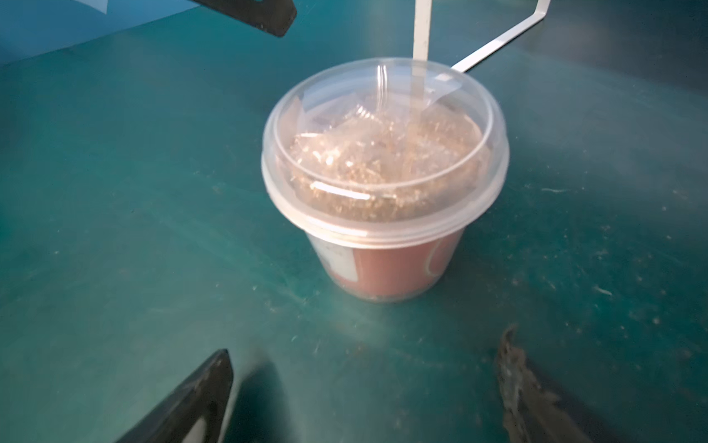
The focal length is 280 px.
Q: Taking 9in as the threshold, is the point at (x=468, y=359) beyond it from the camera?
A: No
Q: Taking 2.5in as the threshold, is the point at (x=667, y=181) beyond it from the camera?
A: Yes
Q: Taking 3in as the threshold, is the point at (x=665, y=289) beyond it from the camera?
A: Yes
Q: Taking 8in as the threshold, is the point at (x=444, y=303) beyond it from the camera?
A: No
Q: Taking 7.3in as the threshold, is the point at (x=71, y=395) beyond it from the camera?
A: No
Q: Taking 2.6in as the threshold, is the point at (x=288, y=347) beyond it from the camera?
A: Yes
